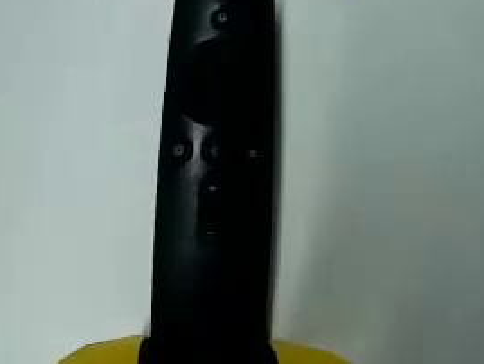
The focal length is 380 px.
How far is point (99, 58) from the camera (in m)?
0.141
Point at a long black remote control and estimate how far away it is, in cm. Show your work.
Location: (218, 121)
Edges: (157, 187), (272, 193)
Span in pixels = √((272 - 157)² + (193 - 187)²) = 115 px
True span ≈ 3.4 cm
Depth = focal length × true span / span in pixels = 380 × 3.4 / 115 = 11.2 cm
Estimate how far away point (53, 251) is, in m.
0.130
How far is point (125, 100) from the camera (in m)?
0.138
